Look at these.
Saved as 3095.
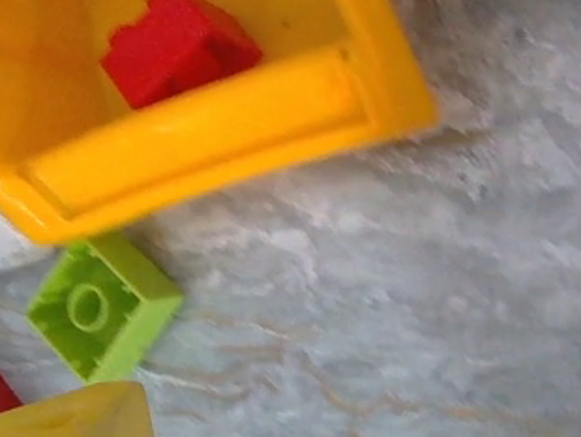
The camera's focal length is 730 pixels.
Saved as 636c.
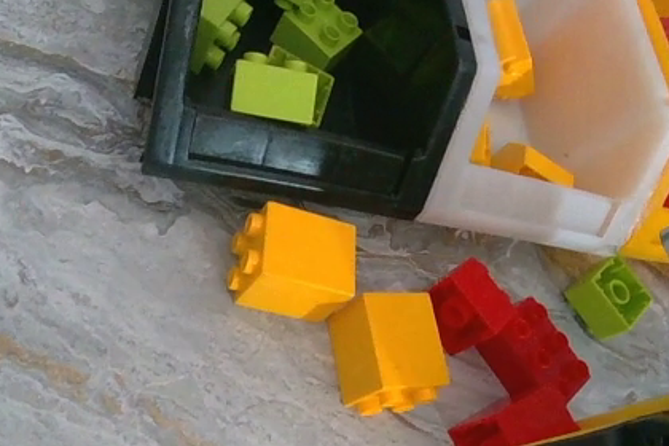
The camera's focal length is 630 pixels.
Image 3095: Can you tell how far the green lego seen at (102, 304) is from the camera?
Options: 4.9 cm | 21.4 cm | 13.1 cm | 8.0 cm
21.4 cm
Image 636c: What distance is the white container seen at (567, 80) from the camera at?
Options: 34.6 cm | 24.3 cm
34.6 cm
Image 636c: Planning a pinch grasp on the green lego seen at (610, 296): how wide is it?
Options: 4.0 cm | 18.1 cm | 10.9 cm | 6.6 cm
4.0 cm
